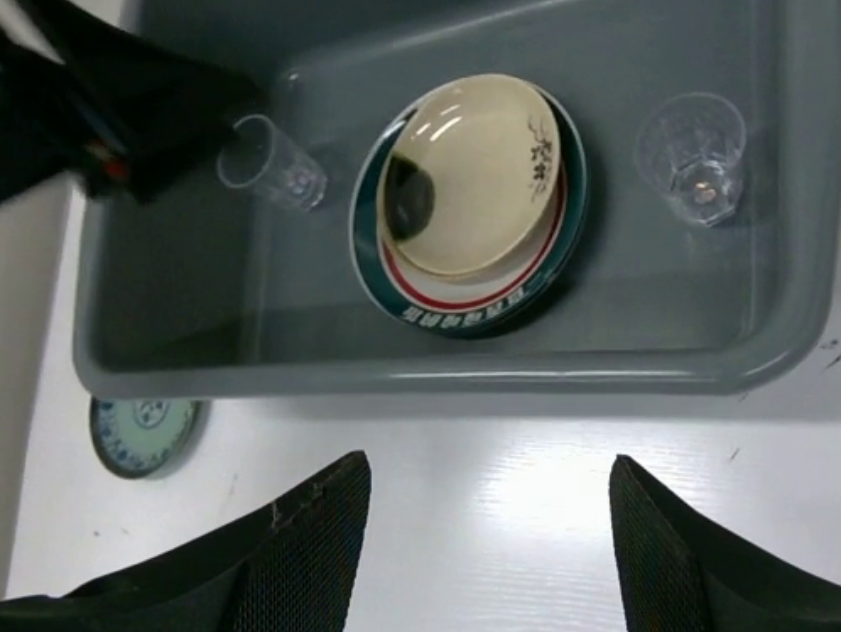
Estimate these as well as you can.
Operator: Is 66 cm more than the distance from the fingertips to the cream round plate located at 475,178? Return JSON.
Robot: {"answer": true}
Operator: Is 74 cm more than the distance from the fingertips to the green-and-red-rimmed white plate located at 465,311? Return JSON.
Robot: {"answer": true}
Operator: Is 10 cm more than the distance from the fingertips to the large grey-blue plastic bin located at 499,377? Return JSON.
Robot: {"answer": false}
